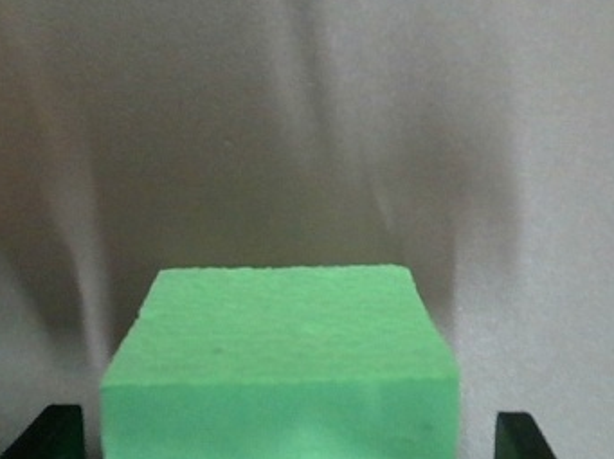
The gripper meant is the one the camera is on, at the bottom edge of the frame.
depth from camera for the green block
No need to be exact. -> 109 mm
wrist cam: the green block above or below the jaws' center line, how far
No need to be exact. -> Up by 33 mm
